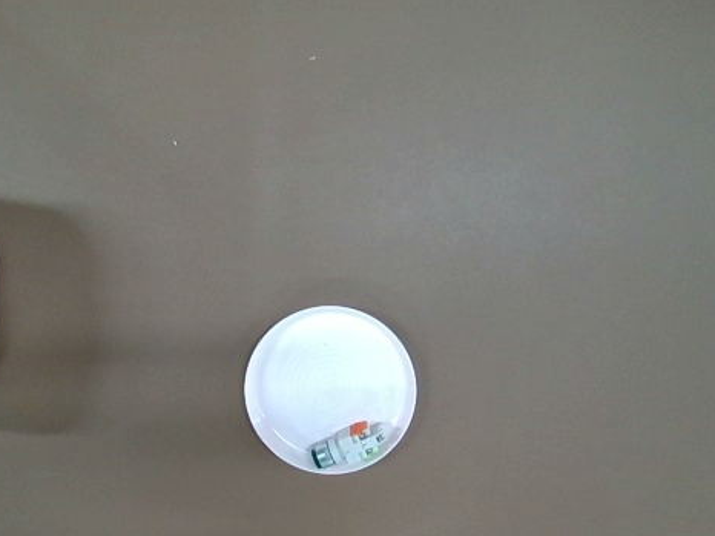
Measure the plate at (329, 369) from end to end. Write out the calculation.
True size ≈ 18.6 cm
Opposite edges: (244, 390), (416, 390)
Size in the image = 416 - 244 = 172 px
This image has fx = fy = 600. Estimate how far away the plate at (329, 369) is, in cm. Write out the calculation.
Distance = focal length * true size / size in the image = 600 * 18.6 / 172 = 64.9 cm
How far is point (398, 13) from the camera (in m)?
0.598
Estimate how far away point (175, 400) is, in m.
0.666
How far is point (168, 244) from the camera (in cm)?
64.2
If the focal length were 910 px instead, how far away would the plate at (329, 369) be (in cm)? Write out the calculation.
Distance = focal length * true size / size in the image = 910 * 18.6 / 172 = 98.4 cm
